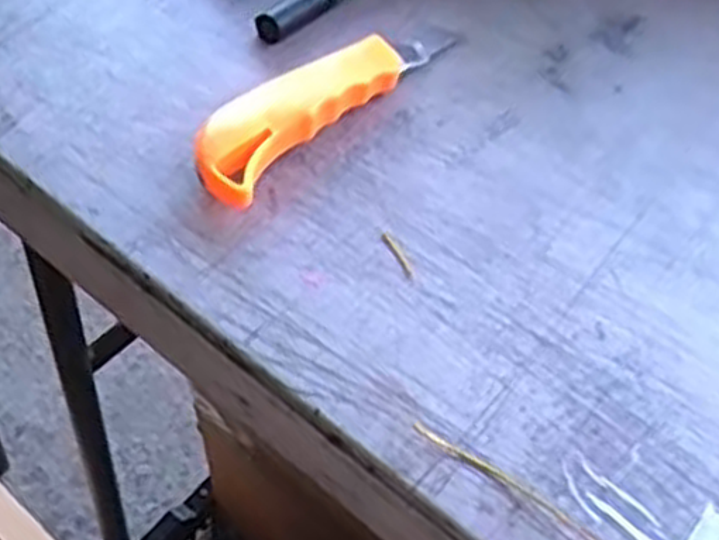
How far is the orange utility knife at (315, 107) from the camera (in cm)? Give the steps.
Edges: (214, 198), (432, 27)
Real size parallel to the image plane ≈ 13.0 cm
Size in pixels = sqrt((432 - 214)^2 + (198 - 27)^2) = 277 px
Focal length ≈ 1020 px
Distance = focal length * real size / size in pixels = 1020 * 13.0 / 277 = 47.9 cm
